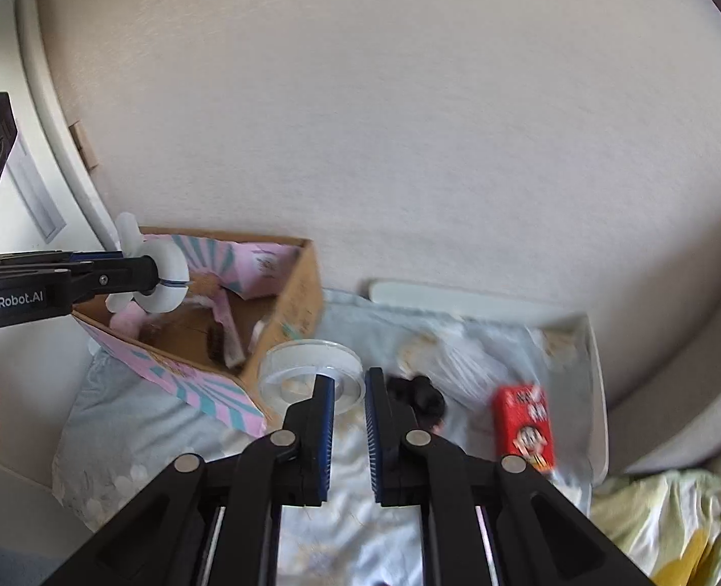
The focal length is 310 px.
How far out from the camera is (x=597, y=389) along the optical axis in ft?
0.834

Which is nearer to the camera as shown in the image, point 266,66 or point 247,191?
point 266,66

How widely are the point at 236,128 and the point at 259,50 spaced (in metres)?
0.094

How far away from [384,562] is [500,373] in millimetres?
232

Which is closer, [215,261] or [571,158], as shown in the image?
[571,158]

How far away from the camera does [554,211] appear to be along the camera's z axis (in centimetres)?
24.7

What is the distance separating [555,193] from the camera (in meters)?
0.233

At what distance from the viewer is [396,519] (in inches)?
9.07

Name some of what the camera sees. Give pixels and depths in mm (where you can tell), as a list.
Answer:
- black scrunchie (421, 394): 271 mm
- red carton (525, 427): 249 mm
- floral cloth (144, 440): 286 mm
- clear tape roll (312, 366)

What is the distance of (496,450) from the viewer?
0.263 metres

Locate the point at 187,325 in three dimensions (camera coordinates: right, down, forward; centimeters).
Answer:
(-24.6, 4.6, 39.6)

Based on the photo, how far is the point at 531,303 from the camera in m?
0.335

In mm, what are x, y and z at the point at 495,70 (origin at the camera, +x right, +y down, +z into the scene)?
(104, -168, 176)

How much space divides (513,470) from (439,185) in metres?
0.255

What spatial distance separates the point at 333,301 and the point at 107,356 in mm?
384

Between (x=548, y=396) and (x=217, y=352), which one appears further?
(x=217, y=352)

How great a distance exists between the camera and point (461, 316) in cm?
37.5

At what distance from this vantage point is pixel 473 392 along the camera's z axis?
0.989 ft
